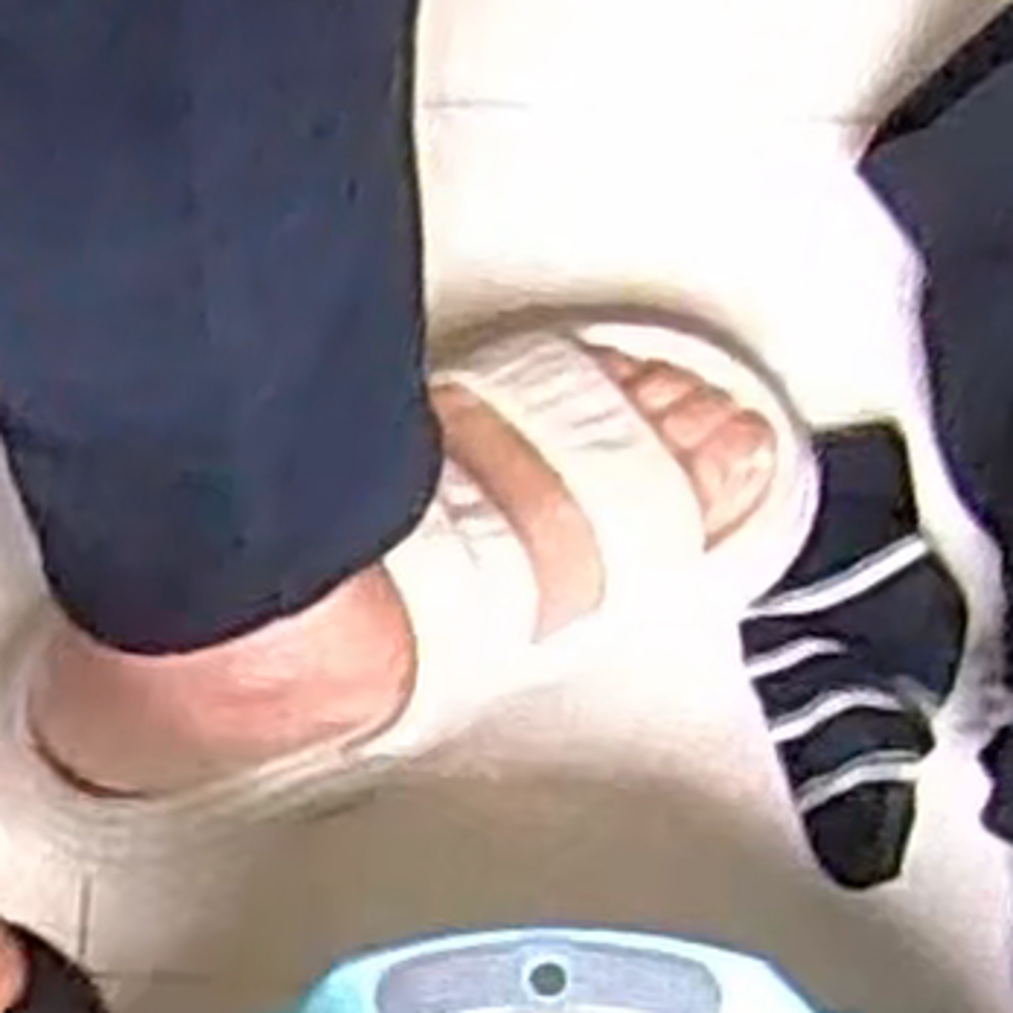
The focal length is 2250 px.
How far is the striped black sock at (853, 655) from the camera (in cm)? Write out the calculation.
Opposite edges: (884, 421), (847, 889)
Real size ~ 14.1 cm
Size in the image = sqrt((884 - 847)**2 + (889 - 421)**2) = 469 px
Distance = focal length * real size / size in the image = 2250 * 14.1 / 469 = 67.6 cm
